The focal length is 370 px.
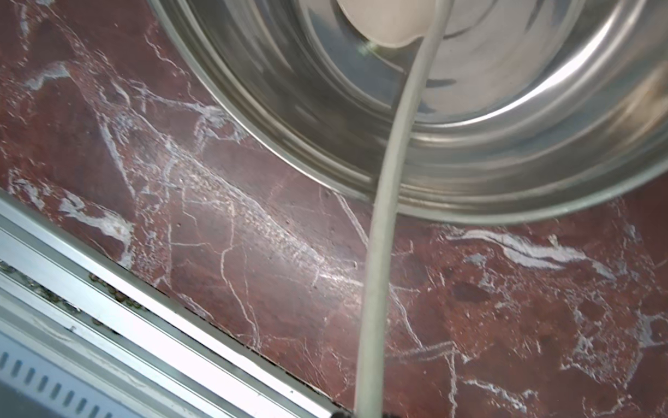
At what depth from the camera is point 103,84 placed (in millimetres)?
267

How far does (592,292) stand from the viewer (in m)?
0.253

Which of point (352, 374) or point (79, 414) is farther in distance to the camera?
point (79, 414)

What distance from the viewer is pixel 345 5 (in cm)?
21.6

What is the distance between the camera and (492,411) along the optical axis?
0.917 ft

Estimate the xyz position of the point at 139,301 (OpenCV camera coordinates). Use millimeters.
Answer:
(-145, 66, 295)

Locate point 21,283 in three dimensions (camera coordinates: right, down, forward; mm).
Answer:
(-233, 54, 303)

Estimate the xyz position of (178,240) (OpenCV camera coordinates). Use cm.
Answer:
(-11.1, 2.2, 28.2)

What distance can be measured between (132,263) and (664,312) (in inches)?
15.79

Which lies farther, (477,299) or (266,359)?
(266,359)

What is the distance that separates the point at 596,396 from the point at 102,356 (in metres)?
0.392

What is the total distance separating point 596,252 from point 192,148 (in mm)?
295

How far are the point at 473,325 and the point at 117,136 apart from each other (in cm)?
28.5

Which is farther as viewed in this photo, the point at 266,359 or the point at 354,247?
the point at 266,359

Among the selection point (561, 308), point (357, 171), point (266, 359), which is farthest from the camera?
point (266, 359)

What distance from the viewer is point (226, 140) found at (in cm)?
26.4

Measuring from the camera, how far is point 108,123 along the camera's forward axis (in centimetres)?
27.1

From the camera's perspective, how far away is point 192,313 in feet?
0.962

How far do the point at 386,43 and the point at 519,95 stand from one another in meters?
0.092

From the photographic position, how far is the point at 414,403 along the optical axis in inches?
11.25

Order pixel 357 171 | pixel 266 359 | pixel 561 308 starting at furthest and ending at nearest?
pixel 266 359 → pixel 561 308 → pixel 357 171

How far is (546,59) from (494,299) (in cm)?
15.7

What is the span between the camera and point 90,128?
0.897ft
